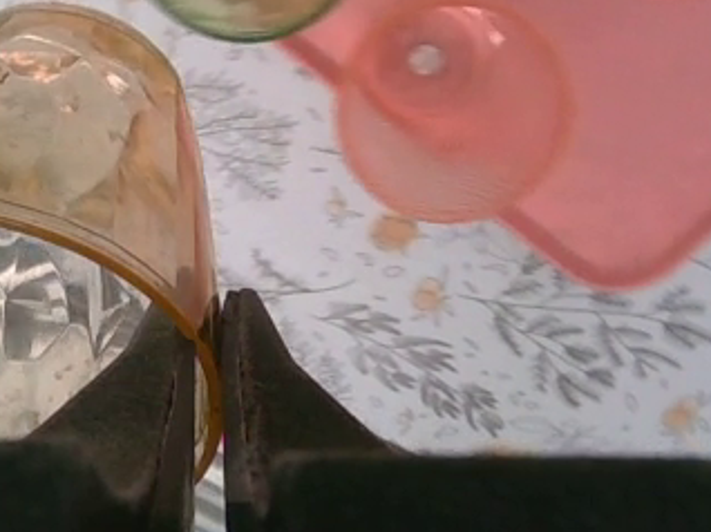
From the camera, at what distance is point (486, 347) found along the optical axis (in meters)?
0.448

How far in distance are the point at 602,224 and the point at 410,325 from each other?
0.330 ft

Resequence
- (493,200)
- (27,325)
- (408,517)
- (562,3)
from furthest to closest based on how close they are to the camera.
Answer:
(493,200) → (562,3) → (27,325) → (408,517)

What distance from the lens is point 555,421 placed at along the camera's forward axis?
1.529 feet

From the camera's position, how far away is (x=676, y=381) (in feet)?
1.499

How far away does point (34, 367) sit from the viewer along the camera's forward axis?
15.9 cm

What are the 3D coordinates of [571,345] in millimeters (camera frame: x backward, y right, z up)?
(-448, 102, -37)

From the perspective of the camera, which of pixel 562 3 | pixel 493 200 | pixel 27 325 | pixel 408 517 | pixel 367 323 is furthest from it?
pixel 367 323

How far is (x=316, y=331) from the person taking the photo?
0.444m

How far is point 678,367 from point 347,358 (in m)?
0.158

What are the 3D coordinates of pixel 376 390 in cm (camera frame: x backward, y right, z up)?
(-45.7, 0.9, -6.2)

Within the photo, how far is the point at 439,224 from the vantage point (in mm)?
421

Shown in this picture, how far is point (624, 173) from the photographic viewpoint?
1.342 feet

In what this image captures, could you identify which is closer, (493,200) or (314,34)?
(314,34)

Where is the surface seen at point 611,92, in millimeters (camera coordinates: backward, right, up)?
(-394, 109, 76)

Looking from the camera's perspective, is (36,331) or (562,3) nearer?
(36,331)

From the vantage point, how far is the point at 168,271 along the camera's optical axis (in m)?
0.122

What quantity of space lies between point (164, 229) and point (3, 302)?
0.049 metres

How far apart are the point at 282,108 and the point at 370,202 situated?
0.198 ft

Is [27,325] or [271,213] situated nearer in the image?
[27,325]

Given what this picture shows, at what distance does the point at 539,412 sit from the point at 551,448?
22 mm

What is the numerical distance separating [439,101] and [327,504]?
36.9cm

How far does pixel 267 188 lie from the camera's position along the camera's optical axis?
16.23 inches
